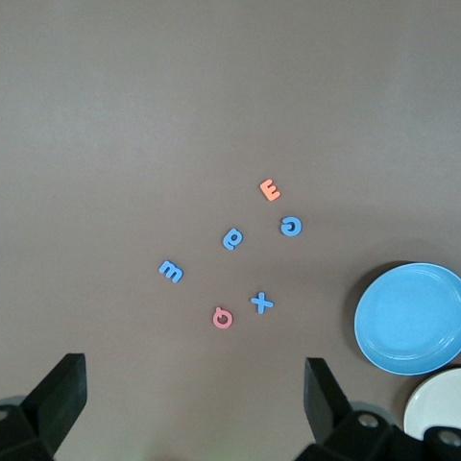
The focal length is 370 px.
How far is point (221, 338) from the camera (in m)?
0.652
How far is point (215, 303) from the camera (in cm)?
64.1
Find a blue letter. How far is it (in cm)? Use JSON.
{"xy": [172, 273], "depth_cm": 62.9}
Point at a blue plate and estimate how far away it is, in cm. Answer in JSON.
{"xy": [415, 312], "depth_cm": 63.0}
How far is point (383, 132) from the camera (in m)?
0.584
